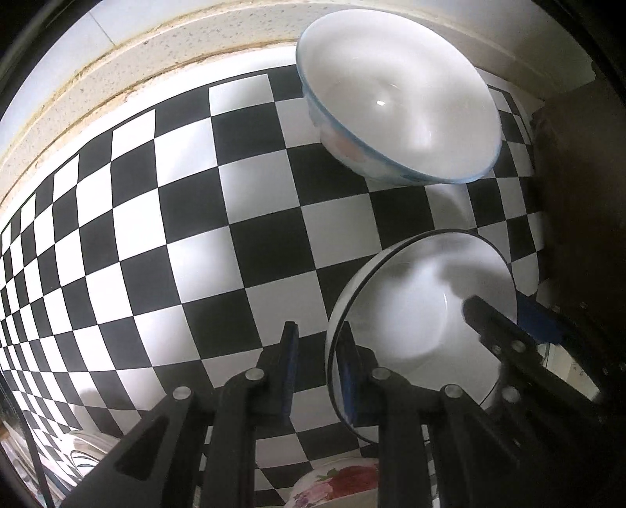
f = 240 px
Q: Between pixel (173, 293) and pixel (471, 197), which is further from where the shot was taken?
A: pixel (471, 197)
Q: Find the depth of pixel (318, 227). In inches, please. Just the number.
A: 5.9
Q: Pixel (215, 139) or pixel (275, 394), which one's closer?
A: pixel (275, 394)
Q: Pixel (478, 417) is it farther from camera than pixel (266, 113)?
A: nope
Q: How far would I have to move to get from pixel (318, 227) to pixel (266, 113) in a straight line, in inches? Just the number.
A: 3.6
